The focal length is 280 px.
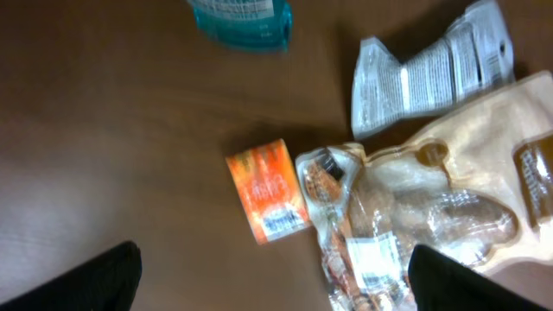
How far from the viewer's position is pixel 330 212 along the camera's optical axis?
0.233 m

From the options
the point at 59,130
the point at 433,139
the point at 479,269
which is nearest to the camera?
the point at 433,139

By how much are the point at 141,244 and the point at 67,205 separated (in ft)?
0.276

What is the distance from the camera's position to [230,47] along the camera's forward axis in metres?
0.254

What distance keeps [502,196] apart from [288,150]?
17.3 centimetres

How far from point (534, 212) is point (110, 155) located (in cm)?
36.8

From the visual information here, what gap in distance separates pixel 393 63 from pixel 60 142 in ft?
1.026

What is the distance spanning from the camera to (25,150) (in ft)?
0.908

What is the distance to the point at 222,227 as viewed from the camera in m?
0.268

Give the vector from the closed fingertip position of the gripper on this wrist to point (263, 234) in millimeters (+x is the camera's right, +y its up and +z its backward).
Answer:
(-8, -33, -142)

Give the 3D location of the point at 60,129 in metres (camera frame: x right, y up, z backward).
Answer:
(-0.209, 0.025, -0.272)

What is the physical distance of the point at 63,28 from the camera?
0.866ft

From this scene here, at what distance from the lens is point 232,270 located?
271 mm

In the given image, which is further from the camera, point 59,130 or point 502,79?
point 59,130

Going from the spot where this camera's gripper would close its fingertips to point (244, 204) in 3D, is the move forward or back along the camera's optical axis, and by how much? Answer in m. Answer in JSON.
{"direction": "forward", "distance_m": 0.141}

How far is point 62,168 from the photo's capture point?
27.5 centimetres

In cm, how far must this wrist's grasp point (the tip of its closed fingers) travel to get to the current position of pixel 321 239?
15.5

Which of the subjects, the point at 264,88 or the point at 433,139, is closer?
the point at 433,139

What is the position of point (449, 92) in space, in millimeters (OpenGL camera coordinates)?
(138, 49, -219)

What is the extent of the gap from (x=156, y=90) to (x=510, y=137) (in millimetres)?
299

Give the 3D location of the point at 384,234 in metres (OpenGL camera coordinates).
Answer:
(0.089, -0.064, -0.226)

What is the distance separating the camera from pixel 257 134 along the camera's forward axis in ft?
0.847

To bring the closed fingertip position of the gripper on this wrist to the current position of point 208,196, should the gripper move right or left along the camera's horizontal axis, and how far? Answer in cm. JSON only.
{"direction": "left", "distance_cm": 6.2}

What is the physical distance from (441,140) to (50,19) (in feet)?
1.204

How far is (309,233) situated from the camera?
26.2cm

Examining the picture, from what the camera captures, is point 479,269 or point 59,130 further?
point 59,130

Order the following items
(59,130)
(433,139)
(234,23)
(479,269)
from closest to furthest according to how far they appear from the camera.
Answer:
(234,23), (433,139), (479,269), (59,130)
